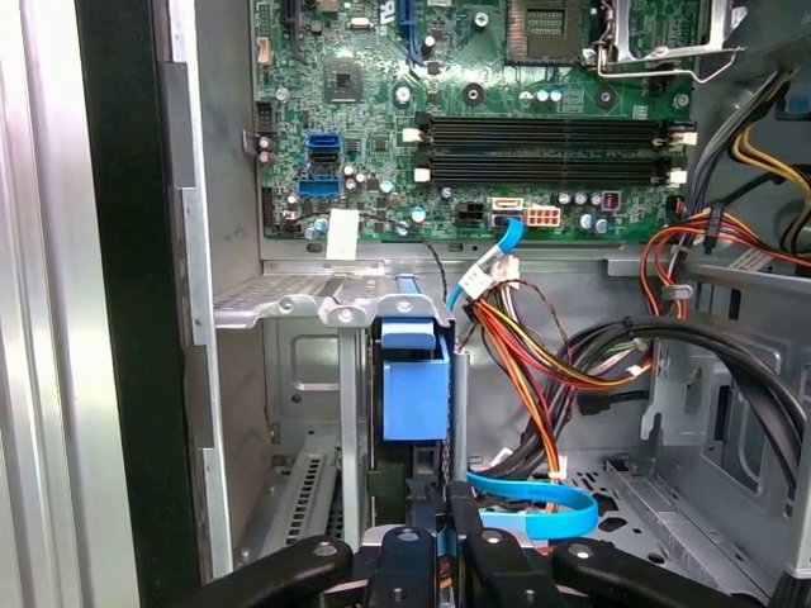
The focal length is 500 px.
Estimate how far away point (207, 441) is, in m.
0.15
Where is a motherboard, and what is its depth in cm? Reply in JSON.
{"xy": [446, 119], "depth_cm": 27.6}
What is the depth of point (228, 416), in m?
0.23
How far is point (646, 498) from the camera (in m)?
0.30
